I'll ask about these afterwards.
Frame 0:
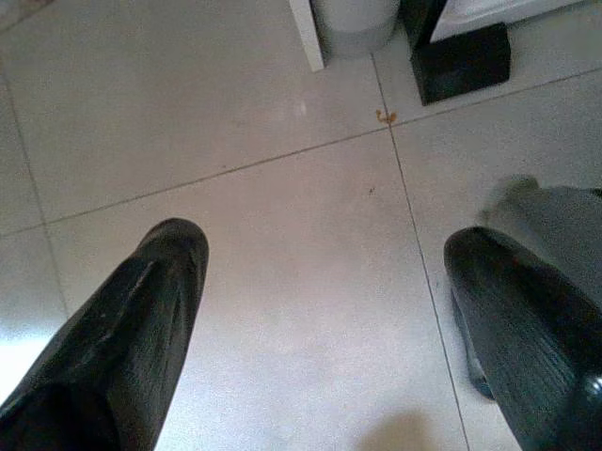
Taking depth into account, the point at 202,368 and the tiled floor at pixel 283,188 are 0.324 meters apart.
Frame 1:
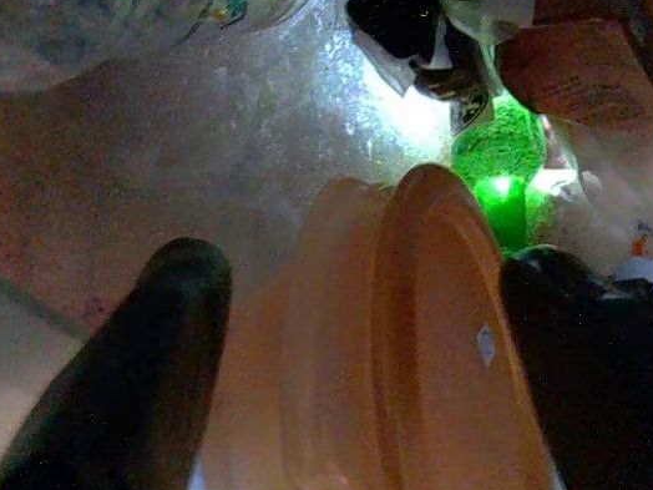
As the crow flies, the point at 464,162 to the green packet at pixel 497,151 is 0.026 meters.
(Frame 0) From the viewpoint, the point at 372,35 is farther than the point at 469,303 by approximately 0.426 meters.
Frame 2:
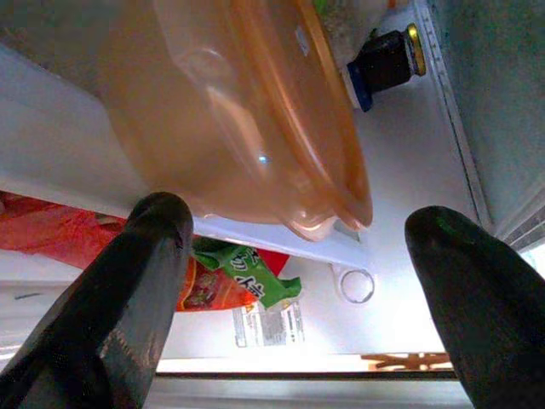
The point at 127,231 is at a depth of 0.079 meters.
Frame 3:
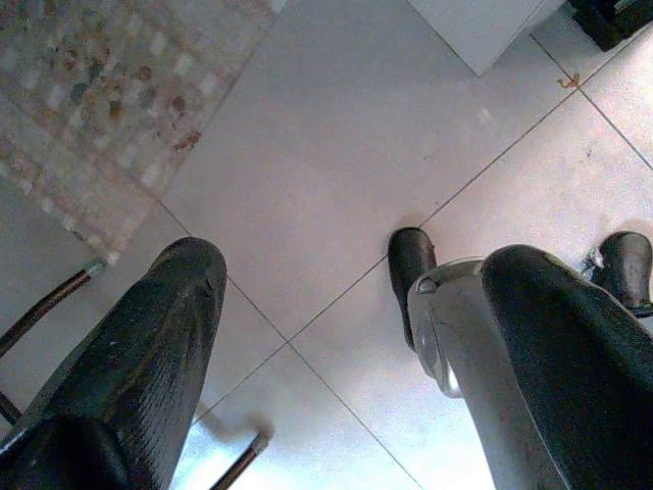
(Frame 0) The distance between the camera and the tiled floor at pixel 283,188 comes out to 0.592 meters.
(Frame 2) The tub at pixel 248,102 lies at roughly 0.082 meters from the camera.
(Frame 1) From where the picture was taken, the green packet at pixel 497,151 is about 0.376 meters away.
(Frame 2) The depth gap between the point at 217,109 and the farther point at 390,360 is 0.368 meters.
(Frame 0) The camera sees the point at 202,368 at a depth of 0.625 meters.
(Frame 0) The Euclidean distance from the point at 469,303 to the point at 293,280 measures 0.509 meters.
